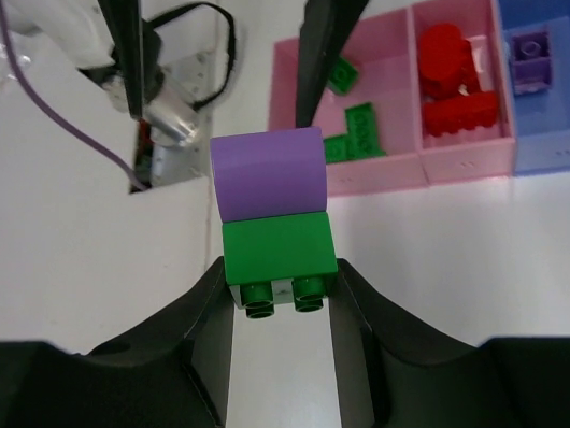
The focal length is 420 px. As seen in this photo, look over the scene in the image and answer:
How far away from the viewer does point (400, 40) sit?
1.472 ft

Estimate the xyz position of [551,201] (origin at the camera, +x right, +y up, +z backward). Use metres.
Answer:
(0.235, 0.011, -0.367)

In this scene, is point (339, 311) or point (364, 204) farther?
point (364, 204)

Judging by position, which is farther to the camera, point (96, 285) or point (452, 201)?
point (96, 285)

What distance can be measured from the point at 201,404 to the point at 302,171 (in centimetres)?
6.5

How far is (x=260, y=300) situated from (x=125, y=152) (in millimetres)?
555

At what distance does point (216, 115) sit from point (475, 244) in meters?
0.361

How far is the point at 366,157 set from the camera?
439 mm

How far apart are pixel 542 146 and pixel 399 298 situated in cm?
17.7

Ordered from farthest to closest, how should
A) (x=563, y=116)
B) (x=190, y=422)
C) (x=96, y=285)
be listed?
(x=96, y=285) > (x=563, y=116) > (x=190, y=422)

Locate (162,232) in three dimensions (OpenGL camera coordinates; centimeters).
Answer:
(-15.4, -2.3, -53.5)

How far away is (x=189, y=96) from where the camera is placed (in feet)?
1.851

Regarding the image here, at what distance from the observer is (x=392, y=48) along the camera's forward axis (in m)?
0.463

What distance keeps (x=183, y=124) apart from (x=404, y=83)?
28.0cm

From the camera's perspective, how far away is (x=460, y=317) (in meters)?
0.368

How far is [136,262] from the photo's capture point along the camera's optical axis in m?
0.539

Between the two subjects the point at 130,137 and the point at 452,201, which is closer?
the point at 452,201

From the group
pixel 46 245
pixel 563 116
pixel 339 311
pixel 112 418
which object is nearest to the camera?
pixel 112 418

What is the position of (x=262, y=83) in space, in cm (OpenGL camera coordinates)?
(-2.9, 17.1, -55.1)

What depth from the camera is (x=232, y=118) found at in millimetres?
553

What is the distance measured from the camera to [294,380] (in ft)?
1.351

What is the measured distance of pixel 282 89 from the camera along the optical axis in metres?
0.471

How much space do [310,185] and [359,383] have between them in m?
0.056
